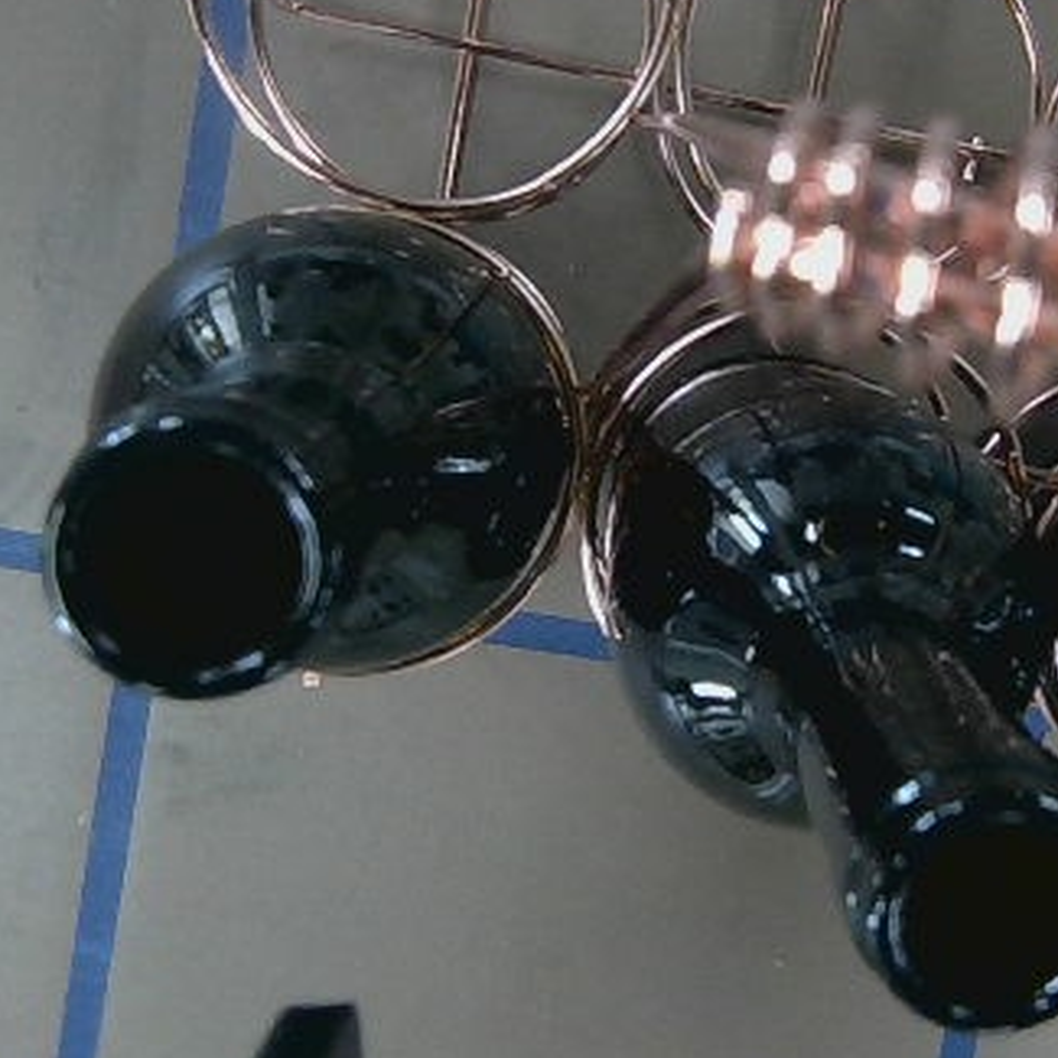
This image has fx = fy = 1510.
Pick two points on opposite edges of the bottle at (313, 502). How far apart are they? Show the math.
Physical size ~ 7.1 cm
Endpoints: (271, 216), (339, 673)
Size in the image = sqrt((339 - 271)**2 + (673 - 216)**2) = 462 px
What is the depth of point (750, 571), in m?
0.223
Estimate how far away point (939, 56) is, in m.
0.388
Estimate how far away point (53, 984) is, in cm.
39.8
